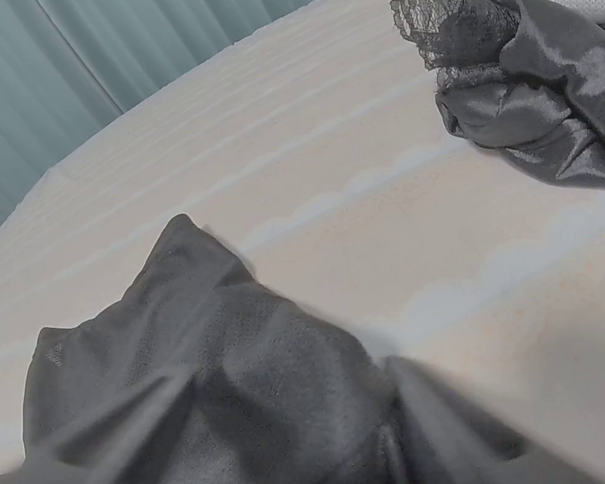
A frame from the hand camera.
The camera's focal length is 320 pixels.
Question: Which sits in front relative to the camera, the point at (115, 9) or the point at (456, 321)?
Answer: point at (456, 321)

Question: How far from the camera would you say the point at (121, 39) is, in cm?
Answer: 103.5

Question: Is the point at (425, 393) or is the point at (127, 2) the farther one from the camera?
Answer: point at (127, 2)

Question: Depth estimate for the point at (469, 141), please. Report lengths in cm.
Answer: 14.2

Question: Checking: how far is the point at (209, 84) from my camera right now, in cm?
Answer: 53.9

